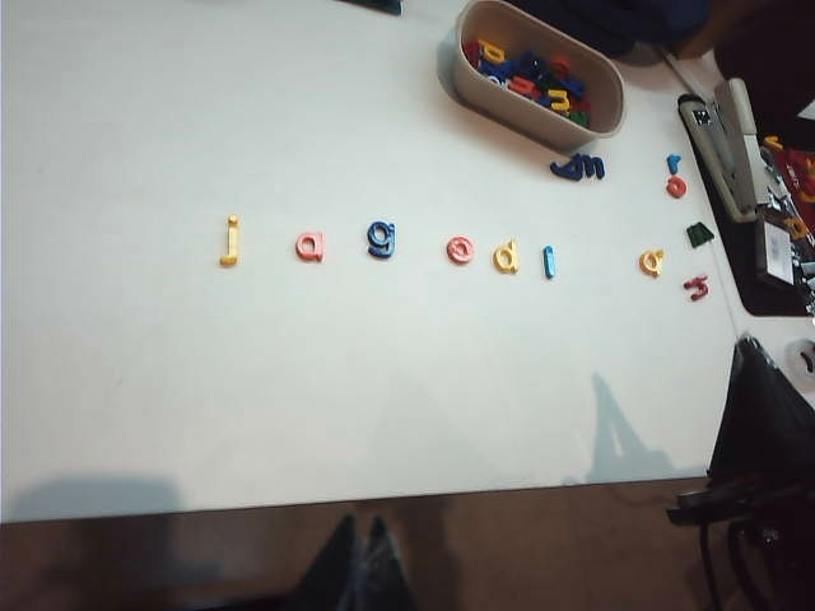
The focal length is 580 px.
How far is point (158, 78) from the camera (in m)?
0.477
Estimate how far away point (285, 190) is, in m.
0.480
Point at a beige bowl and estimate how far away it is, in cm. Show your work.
Position in the image: (497, 22)
Edges: (457, 38), (620, 121)
Size in pixels = sqrt((620 - 457)^2 + (121 - 38)^2) = 183 px
Real size: about 18.5 cm
Depth = focal length * real size / size in pixels = 580 * 18.5 / 183 = 58.6 cm
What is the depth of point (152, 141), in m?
0.455
